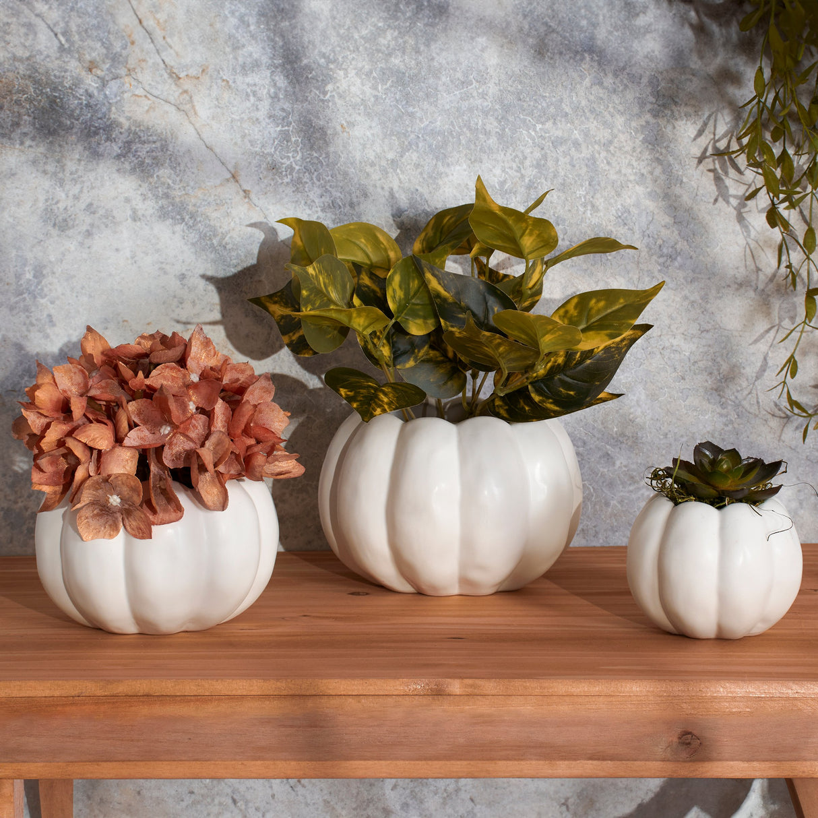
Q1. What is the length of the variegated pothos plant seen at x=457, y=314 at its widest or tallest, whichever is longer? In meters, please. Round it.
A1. 0.27 m

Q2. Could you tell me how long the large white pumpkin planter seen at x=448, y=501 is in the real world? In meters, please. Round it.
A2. 0.19 m

